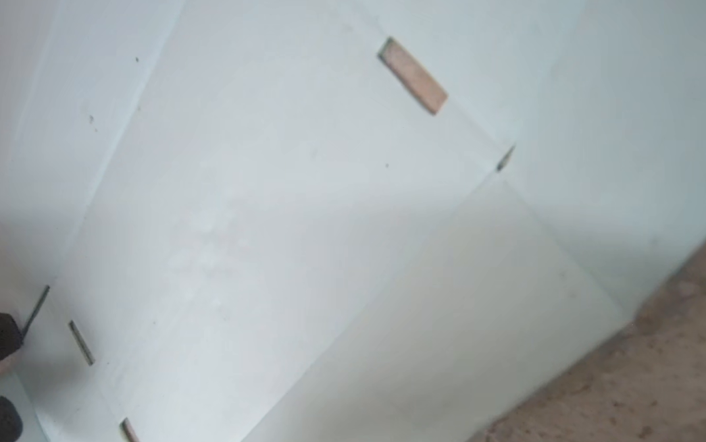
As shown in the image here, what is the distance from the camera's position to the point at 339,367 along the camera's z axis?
0.360 feet

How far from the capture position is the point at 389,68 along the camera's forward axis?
108mm

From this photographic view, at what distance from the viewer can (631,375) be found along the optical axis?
81 mm

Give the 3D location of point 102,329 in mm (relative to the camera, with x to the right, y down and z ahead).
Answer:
(-90, 37, 154)

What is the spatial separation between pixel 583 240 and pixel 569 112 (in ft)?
0.07

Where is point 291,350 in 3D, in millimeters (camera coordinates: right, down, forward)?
(-17, 33, 116)

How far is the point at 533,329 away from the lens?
90mm

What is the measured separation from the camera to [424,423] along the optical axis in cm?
9.9

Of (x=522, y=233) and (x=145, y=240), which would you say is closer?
(x=522, y=233)

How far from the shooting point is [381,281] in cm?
10.6

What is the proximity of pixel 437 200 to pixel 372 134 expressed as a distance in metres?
0.02

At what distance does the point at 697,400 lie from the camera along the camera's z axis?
2.99 inches

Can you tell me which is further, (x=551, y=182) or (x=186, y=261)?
(x=186, y=261)

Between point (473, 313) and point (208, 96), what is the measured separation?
9.2 centimetres

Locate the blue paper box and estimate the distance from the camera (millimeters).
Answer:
[318, 195], 115 millimeters

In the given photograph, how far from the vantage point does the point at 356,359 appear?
108 millimetres

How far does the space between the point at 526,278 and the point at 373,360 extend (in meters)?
0.04

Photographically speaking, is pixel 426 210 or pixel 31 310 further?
pixel 31 310
